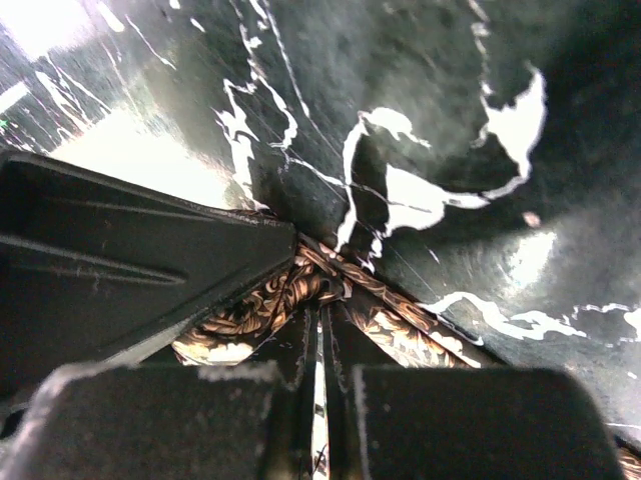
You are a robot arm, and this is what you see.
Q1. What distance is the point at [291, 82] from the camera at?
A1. 71 millimetres

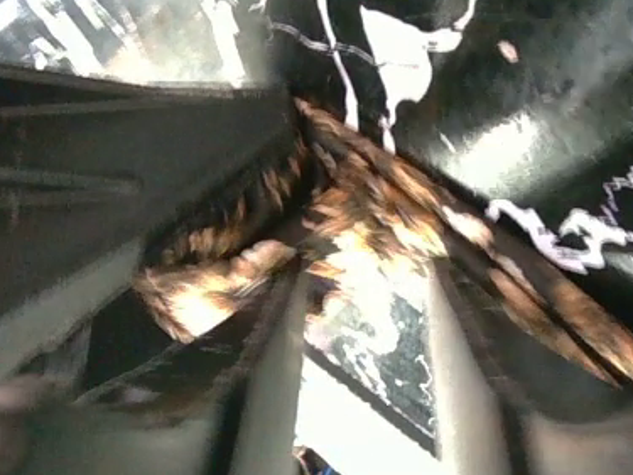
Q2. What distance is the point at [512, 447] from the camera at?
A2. 79 millimetres

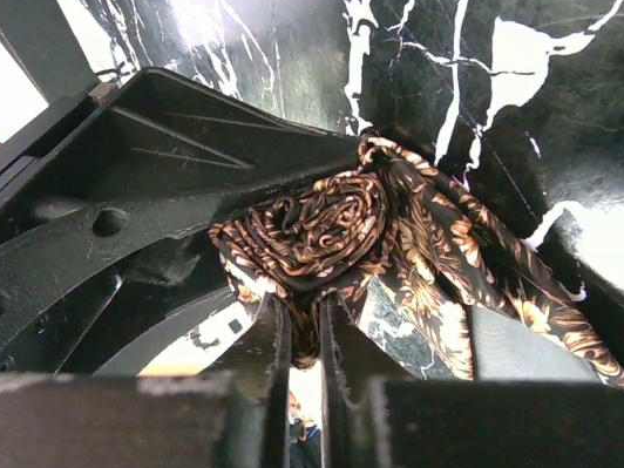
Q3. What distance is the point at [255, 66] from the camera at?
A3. 191 millimetres

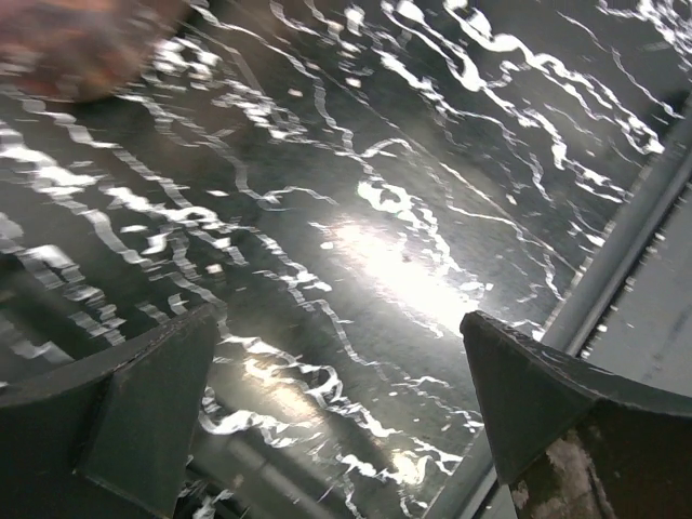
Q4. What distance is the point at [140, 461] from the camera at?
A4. 96 millimetres

